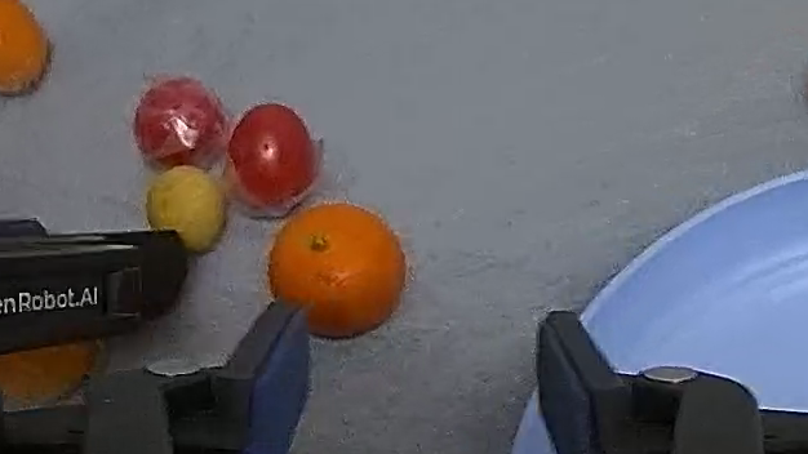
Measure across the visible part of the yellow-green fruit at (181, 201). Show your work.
Real span ≈ 2.7 cm
Opposite edges: (151, 182), (223, 227)
Apparent span = sqrt((223 - 151)^2 + (227 - 182)^2) = 85 px
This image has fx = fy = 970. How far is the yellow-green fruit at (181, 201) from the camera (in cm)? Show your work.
Depth = focal length * real span / apparent span = 970 * 2.7 / 85 = 30.8 cm
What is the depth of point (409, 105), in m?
0.329
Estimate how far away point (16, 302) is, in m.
0.183
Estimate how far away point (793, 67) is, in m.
0.307
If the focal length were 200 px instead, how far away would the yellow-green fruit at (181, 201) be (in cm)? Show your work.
Depth = focal length * real span / apparent span = 200 * 2.7 / 85 = 6.4 cm
